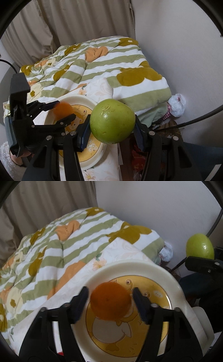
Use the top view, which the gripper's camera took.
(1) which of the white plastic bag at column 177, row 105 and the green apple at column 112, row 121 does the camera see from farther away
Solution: the white plastic bag
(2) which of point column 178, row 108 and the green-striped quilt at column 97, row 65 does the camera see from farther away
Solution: the green-striped quilt at column 97, row 65
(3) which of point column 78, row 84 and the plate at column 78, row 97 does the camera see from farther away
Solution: point column 78, row 84
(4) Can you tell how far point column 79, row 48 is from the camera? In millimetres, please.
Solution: 824 mm
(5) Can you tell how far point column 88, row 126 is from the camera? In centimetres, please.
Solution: 9.2 cm
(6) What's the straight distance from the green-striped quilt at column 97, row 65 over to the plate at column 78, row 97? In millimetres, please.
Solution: 474 mm
